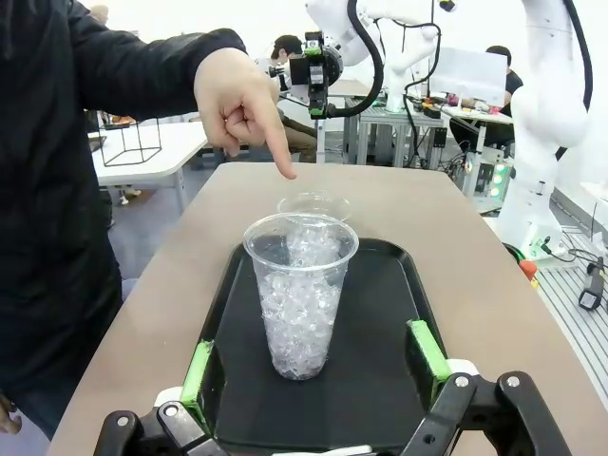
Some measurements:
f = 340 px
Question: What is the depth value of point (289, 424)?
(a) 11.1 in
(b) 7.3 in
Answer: a

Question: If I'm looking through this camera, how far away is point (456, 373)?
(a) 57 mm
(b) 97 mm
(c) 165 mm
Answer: b

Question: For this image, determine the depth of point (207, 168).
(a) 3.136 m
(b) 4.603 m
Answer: a

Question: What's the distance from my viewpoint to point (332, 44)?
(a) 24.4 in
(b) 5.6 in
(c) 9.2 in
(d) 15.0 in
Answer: a

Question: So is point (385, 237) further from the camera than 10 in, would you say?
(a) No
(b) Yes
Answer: b

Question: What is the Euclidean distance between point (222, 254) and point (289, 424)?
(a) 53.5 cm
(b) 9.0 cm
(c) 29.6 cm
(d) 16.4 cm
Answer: c

